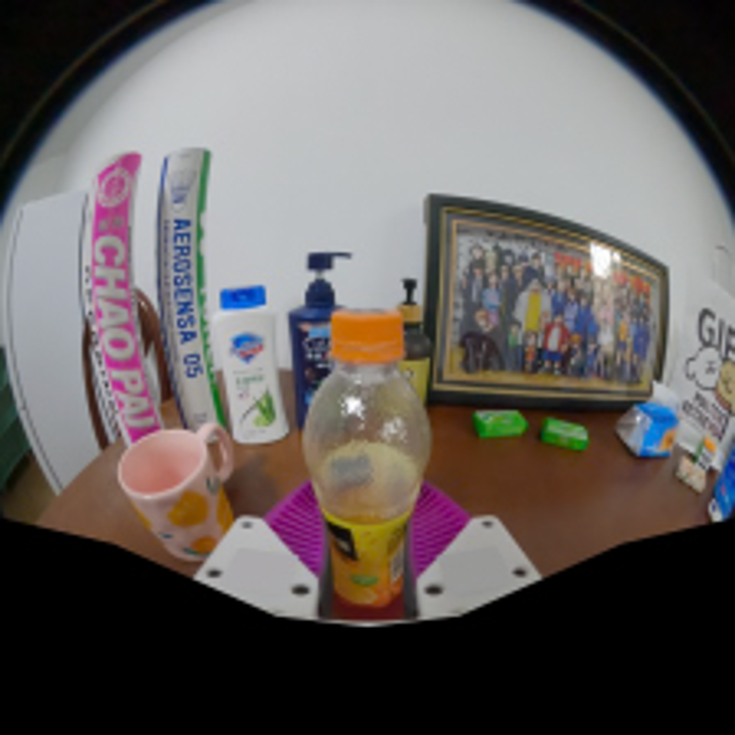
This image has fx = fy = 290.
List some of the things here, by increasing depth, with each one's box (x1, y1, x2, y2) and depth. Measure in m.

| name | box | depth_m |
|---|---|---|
| pink mug | [118, 423, 233, 561] | 0.221 |
| white bottle with blue cap | [213, 285, 289, 443] | 0.309 |
| dark blue pump bottle | [289, 253, 351, 427] | 0.333 |
| green packet | [541, 417, 587, 450] | 0.352 |
| green packet | [472, 410, 528, 436] | 0.392 |
| framed group photo | [423, 194, 669, 410] | 0.432 |

